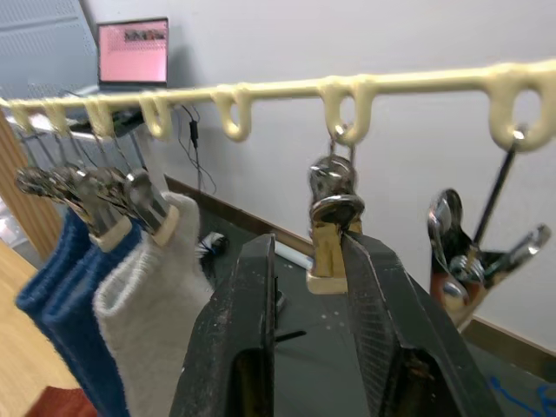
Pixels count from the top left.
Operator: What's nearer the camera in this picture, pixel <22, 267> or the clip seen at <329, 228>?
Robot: the clip seen at <329, 228>
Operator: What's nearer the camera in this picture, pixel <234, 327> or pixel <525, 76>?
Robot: pixel <234, 327>
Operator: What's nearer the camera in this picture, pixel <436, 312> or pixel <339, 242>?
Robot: pixel <436, 312>
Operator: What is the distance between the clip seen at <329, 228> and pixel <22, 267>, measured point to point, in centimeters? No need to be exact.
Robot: about 50 cm
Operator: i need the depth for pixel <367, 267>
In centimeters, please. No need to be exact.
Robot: about 8 cm
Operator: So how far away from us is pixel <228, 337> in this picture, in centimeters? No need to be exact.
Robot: about 6 cm
